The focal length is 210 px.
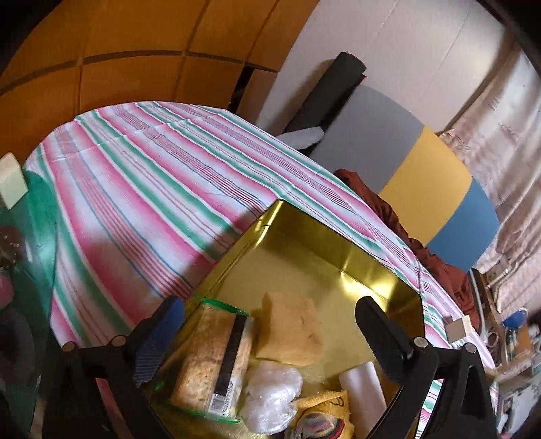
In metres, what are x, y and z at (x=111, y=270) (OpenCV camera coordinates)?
(-0.163, 0.036, 0.168)

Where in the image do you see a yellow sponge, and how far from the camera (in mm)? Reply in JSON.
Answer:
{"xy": [291, 330], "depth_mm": 171}

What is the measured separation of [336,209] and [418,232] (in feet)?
2.474

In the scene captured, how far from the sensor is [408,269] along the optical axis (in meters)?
0.381

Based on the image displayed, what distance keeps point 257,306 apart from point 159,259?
0.119 m

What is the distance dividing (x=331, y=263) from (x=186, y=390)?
0.818 feet

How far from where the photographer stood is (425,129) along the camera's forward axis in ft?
2.235

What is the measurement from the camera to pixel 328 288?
26.7 centimetres

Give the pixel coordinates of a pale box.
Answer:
(12, 184)

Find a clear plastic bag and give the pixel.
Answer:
(271, 395)

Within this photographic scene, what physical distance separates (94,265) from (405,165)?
1.082 m

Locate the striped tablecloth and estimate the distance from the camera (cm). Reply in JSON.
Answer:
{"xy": [141, 182], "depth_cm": 25.8}

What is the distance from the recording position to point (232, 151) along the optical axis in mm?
408

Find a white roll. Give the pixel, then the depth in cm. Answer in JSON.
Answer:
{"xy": [361, 384], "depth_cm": 16.1}

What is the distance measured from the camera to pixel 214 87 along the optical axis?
0.731m

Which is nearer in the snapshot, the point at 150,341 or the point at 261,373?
the point at 150,341

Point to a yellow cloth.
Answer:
[324,415]

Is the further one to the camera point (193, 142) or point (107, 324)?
point (193, 142)

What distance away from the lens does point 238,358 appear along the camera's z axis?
0.481 ft

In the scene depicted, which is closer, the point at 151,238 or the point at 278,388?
the point at 278,388

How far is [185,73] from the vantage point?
0.549 m

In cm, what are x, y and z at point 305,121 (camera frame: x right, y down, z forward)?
(19.4, -60.5, 96.0)

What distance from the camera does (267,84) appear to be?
103.2cm
